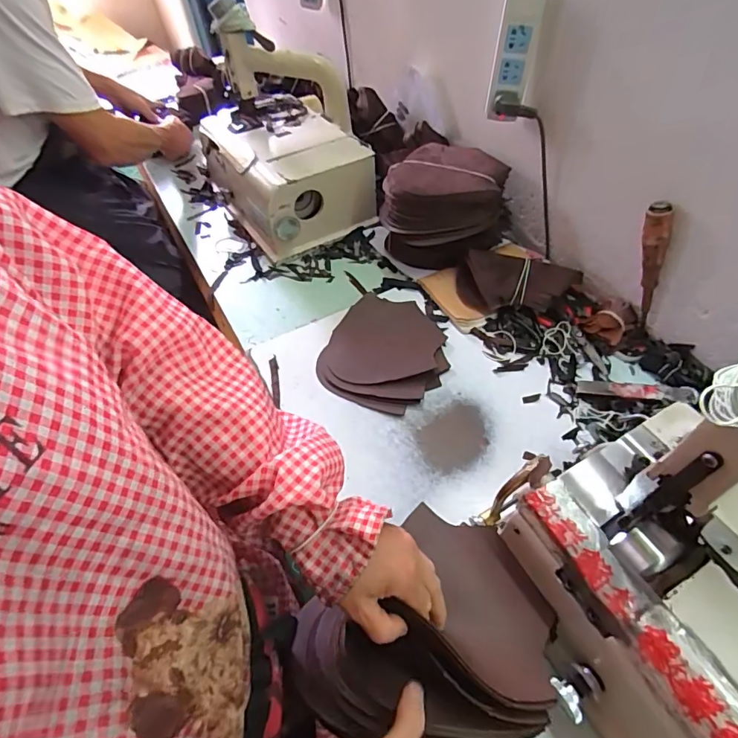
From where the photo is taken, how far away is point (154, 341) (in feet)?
1.130

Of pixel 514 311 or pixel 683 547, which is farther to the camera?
pixel 514 311

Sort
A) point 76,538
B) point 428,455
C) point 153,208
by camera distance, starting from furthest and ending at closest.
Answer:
point 153,208
point 428,455
point 76,538

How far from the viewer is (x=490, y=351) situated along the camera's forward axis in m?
0.711

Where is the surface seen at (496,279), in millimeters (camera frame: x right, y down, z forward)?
(202, -142, 719)

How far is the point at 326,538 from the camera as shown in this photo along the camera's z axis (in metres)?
0.363

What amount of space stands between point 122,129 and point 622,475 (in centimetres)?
91.2

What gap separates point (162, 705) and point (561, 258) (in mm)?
788

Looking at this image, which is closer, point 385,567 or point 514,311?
point 385,567

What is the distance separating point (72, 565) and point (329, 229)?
754 mm

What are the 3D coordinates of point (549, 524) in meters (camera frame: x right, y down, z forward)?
(0.161, 0.138, 0.408)

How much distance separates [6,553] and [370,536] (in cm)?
22.3

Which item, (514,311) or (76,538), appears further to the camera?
(514,311)

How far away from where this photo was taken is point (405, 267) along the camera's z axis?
0.844 m

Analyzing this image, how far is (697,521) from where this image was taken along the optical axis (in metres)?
0.386

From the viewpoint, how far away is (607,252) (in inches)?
29.03

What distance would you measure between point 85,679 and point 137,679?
2.7 cm

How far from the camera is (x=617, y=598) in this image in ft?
1.213

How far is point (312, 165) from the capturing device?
796mm

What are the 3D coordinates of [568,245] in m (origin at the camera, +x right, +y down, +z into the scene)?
(0.345, -0.213, 0.779)

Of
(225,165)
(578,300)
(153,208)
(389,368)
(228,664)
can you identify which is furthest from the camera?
(153,208)

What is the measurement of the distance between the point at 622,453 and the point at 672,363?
0.974 feet

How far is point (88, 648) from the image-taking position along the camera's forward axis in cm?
23.2
